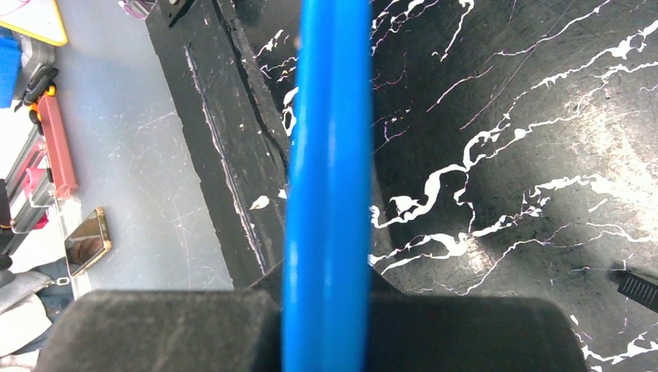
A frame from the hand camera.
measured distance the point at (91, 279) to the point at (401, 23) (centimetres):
67
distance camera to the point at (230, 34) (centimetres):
39
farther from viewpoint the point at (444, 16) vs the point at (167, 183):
point at (167, 183)
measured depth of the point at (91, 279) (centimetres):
61
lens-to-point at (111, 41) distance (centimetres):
54
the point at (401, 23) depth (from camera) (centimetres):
27
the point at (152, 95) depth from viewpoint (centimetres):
48
